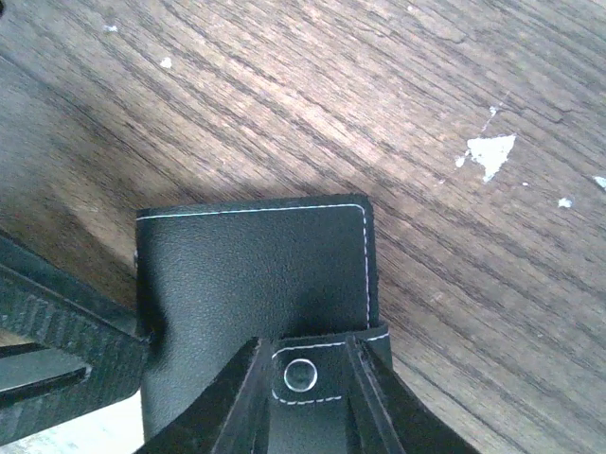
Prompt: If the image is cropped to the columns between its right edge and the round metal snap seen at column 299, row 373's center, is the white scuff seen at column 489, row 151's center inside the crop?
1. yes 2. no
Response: 1

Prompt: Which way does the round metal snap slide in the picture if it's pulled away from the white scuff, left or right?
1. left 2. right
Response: 1

